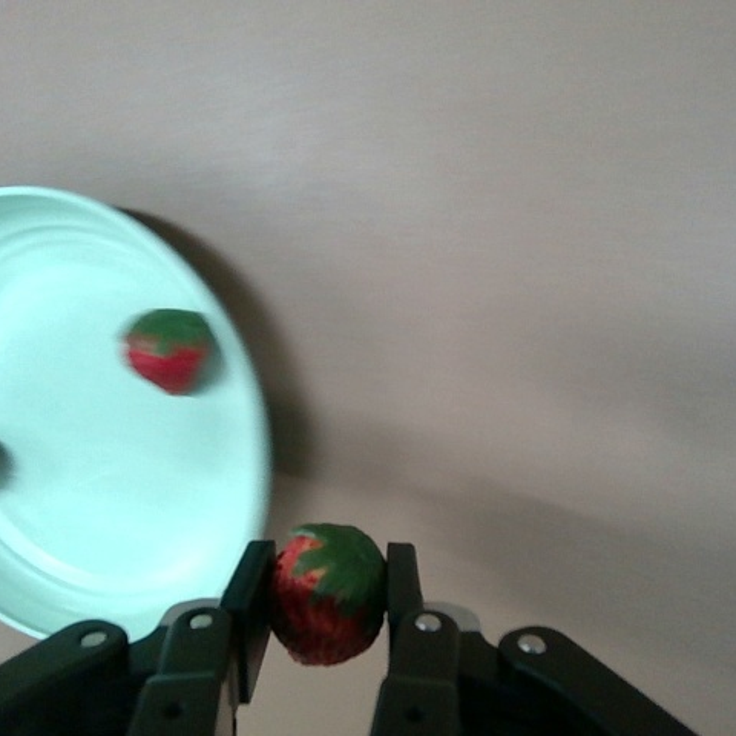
**Question:** To tow the pale mint-green plate @ (72, 476) toward the nearer side edge of the picture, do you pull it right?
**Answer:** no

**Question:** Scanning this image right to left, as in Arabic, would you reach the pale mint-green plate @ (72, 476) after or before the centre?
**Answer:** after

